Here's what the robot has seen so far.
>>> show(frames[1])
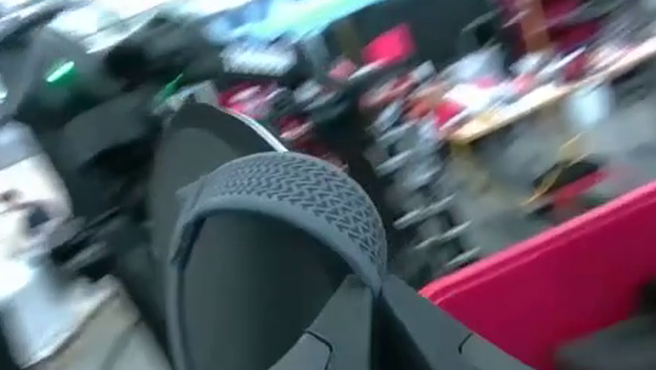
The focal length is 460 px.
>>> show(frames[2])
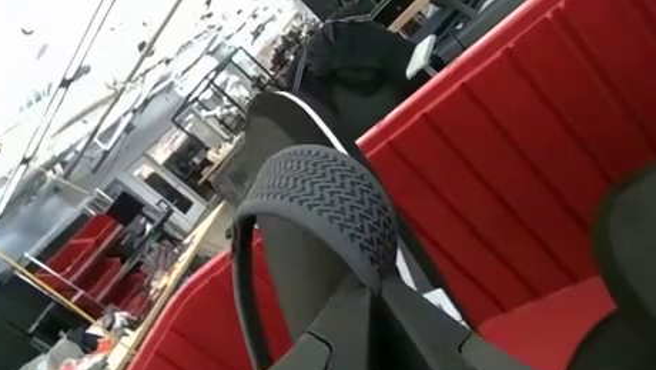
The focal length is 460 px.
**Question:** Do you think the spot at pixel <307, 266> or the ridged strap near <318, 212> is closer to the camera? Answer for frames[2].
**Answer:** The ridged strap near <318, 212>

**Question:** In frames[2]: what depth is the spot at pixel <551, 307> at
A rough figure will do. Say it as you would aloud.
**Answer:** Thirty-four centimetres

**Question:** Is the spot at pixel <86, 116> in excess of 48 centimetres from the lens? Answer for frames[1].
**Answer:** No

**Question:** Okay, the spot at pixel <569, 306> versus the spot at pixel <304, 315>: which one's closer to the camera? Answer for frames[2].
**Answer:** The spot at pixel <304, 315>

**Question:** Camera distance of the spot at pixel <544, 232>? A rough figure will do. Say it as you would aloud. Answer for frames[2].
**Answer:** Thirty-one centimetres

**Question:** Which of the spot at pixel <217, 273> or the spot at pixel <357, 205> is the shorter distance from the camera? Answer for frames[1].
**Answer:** The spot at pixel <357, 205>

